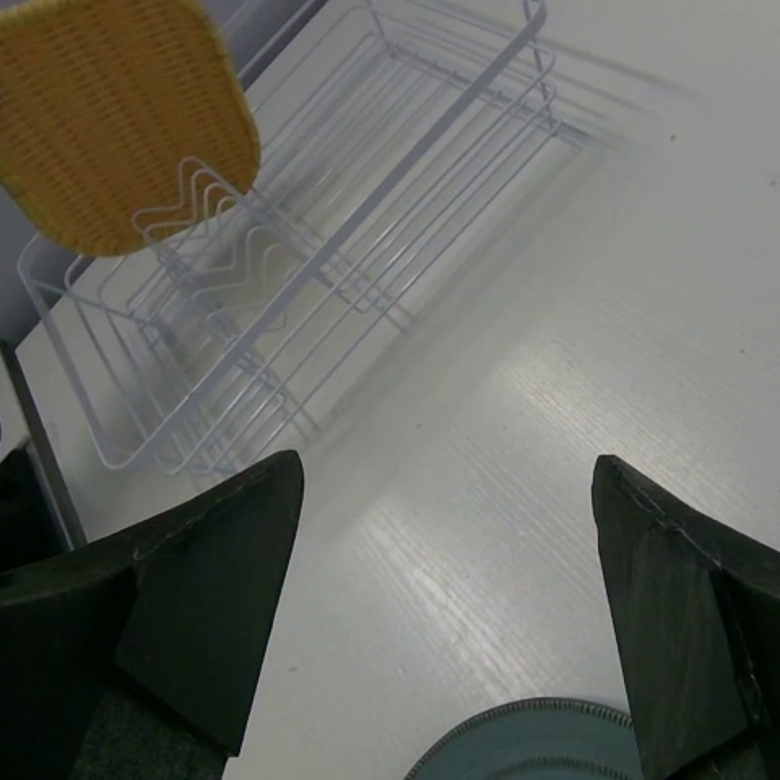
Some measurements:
1. Relative to the gripper, is the teal plate at pixel column 537, row 753 on the left?
No.
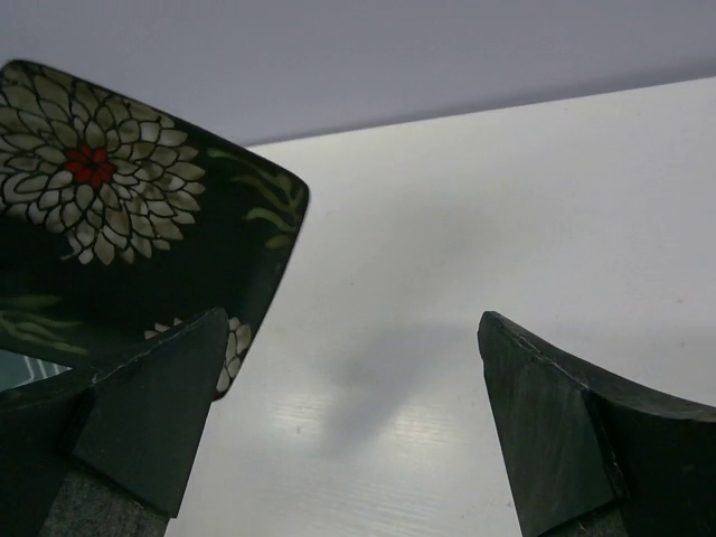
2. Relative to the gripper, is the floral plate at pixel column 112, row 212 on the left?
Yes.
